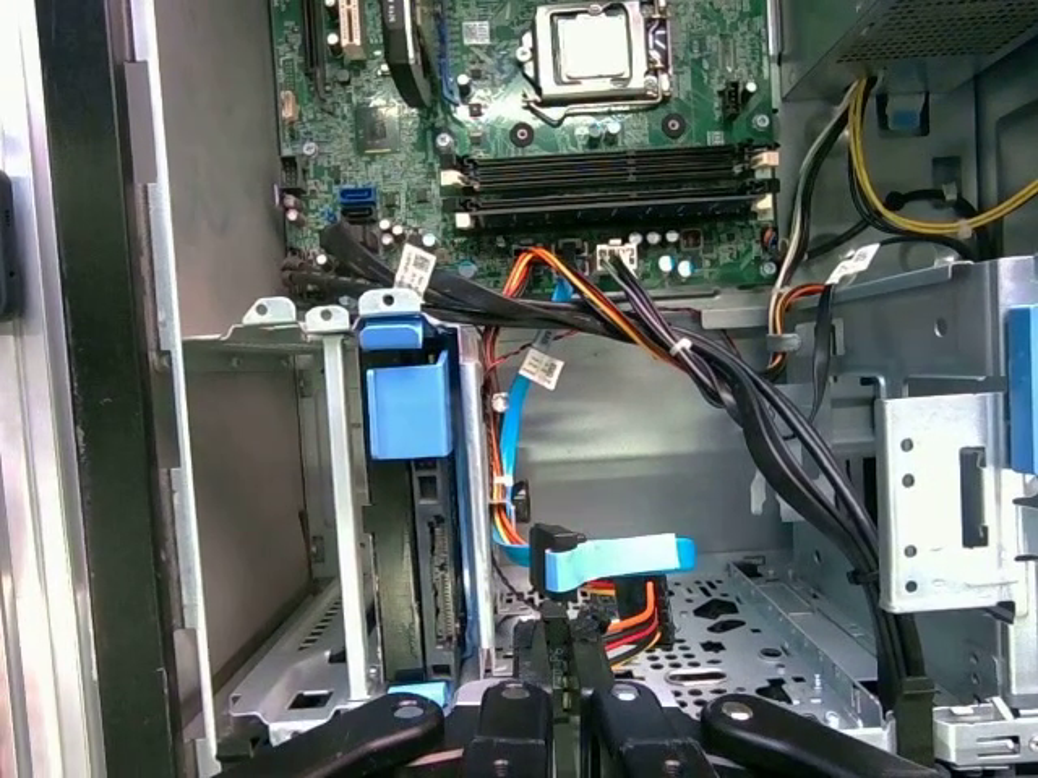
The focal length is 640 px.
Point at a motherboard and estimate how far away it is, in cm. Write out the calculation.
Position in the image: (474, 130)
Endpoints: (281, 145), (772, 145)
Size in the image = 772 - 281 = 491 px
Actual size ≈ 23.9 cm
Distance from the camera = focal length * actual size / size in the image = 640 * 23.9 / 491 = 31.2 cm
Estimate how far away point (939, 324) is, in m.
0.202
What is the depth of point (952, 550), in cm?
17.8
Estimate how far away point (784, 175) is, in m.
0.321
